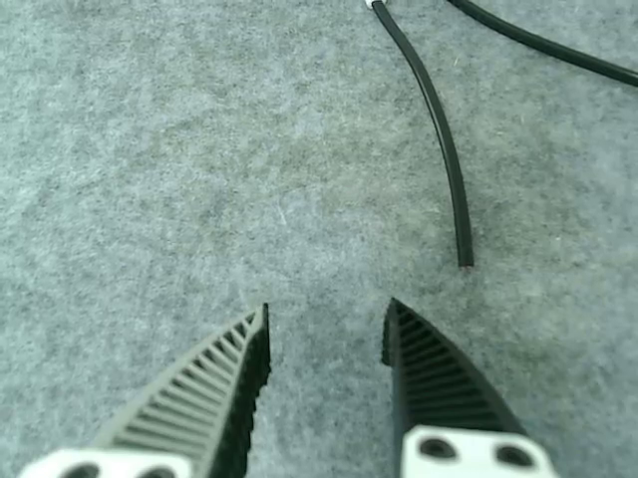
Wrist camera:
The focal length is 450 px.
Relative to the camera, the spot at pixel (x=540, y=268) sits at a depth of 16.3 cm.
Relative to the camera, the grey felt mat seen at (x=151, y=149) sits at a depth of 19.0 cm.
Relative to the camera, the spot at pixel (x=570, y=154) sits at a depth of 17.7 cm.
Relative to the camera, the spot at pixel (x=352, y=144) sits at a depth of 18.4 cm.
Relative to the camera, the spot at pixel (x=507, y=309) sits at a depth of 15.9 cm.
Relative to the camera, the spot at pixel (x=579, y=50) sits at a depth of 19.3 cm.
